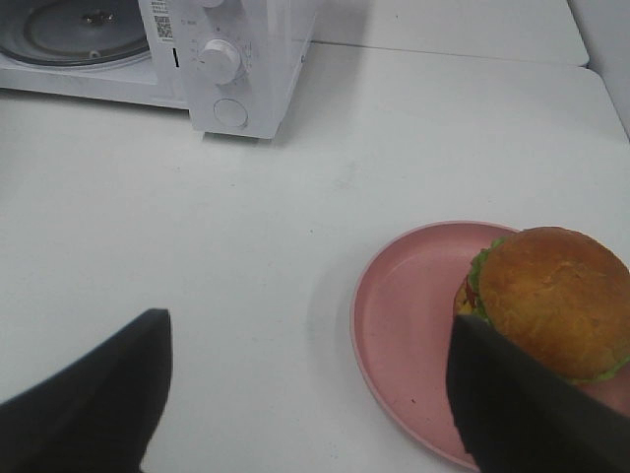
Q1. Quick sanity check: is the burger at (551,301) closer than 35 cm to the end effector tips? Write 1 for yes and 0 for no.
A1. 1

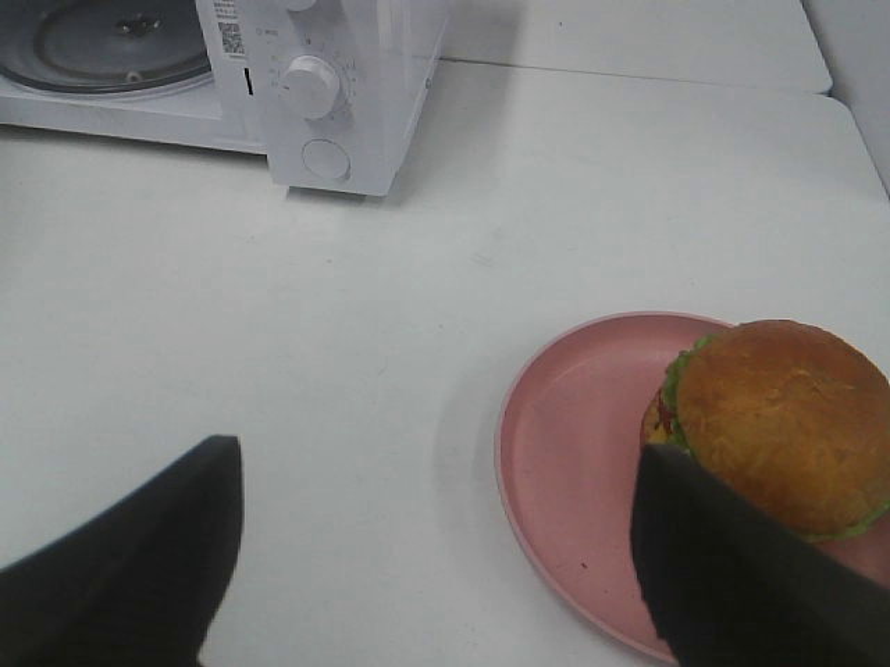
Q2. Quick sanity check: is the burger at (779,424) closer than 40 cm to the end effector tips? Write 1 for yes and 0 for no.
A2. 1

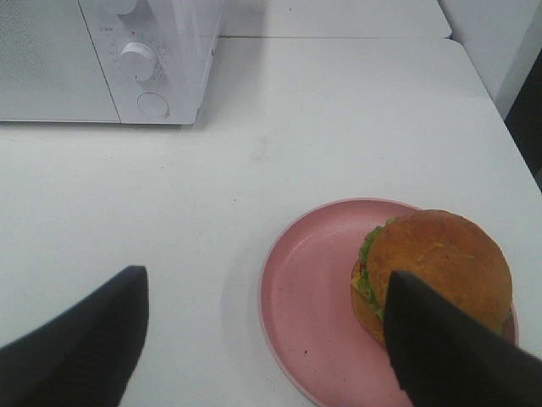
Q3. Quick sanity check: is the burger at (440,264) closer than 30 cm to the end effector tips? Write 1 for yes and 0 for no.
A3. 1

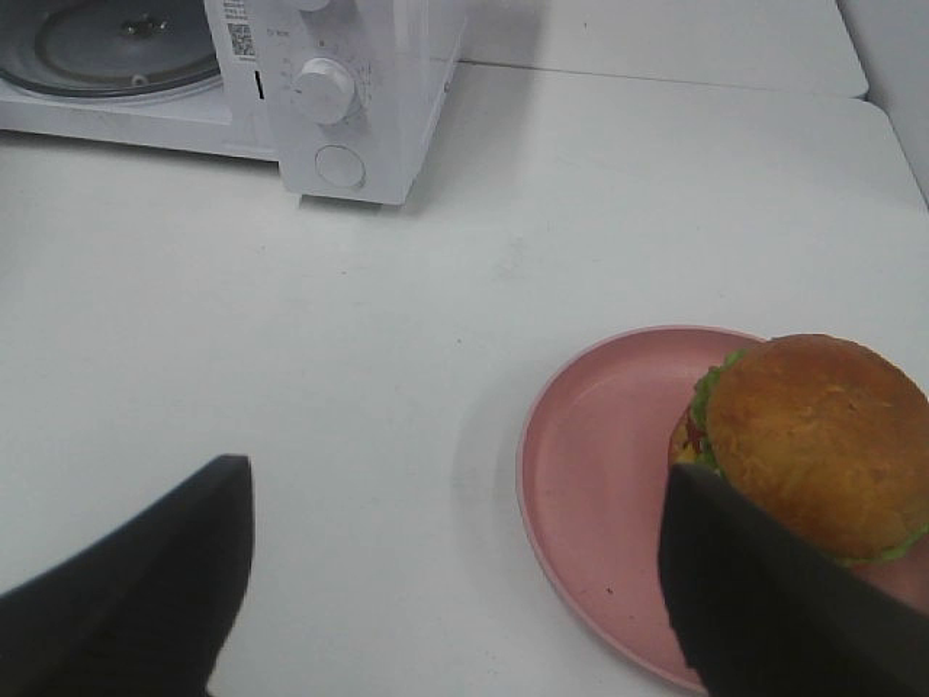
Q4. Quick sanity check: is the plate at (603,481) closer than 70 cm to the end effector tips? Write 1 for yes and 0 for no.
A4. 1

